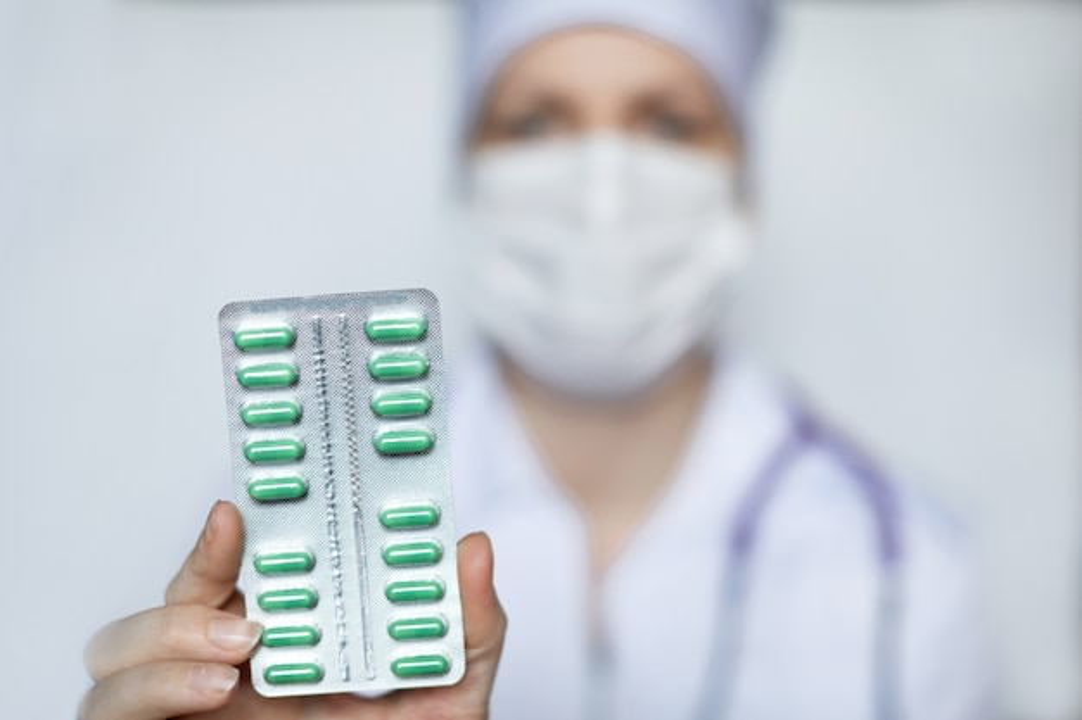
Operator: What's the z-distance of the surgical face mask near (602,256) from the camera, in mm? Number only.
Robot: 1018
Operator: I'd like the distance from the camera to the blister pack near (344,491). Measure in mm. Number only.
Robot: 601
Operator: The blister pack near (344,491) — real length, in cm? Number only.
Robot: 12.2
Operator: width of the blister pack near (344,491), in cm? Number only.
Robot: 6.6
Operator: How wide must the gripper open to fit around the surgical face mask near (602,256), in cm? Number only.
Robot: 15.3
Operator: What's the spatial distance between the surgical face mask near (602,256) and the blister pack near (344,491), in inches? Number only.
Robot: 17.2
